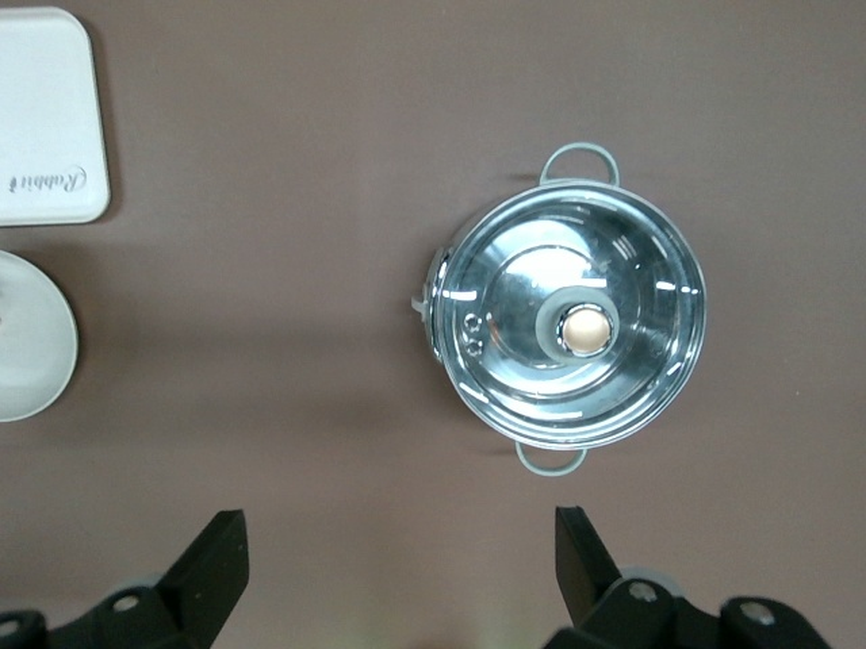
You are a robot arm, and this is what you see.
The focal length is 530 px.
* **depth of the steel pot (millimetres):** 428
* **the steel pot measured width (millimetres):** 243
